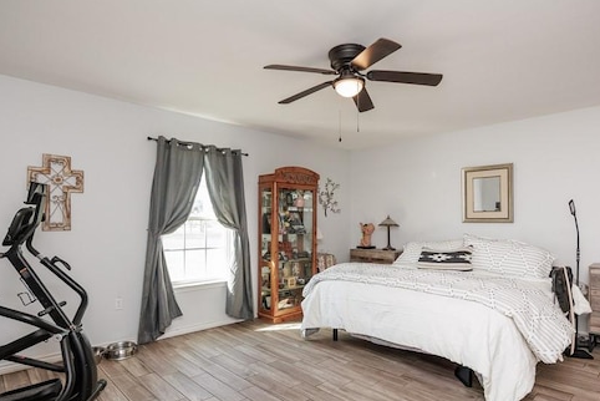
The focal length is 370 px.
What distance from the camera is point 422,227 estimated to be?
205 inches

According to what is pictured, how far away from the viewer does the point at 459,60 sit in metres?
2.76

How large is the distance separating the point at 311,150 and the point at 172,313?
10.0 feet

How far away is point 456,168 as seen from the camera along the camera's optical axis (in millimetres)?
4894

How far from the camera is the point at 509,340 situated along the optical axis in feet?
7.89

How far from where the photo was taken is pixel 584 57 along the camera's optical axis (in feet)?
8.82

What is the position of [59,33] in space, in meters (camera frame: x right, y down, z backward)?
(-1.56, -1.08, -2.49)

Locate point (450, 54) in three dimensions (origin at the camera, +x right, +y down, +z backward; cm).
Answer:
(109, -105, -266)

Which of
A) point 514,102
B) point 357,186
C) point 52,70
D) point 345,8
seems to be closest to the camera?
point 345,8

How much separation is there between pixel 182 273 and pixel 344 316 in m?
2.01

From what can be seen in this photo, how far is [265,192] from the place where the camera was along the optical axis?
487 cm

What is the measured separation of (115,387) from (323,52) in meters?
2.97

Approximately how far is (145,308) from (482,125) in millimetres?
4505

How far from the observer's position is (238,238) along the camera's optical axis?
4593mm

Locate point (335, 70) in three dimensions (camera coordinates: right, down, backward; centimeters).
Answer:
(25, -90, -258)

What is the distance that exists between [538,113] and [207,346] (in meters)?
4.44

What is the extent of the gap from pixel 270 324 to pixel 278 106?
2616 millimetres

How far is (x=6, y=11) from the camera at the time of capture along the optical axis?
7.45 feet

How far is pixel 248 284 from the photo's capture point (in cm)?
459

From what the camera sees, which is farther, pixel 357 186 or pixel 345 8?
pixel 357 186

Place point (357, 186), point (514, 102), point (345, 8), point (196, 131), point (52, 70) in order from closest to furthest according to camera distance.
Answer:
point (345, 8) → point (52, 70) → point (514, 102) → point (196, 131) → point (357, 186)

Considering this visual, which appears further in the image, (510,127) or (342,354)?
(510,127)

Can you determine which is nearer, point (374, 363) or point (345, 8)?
point (345, 8)
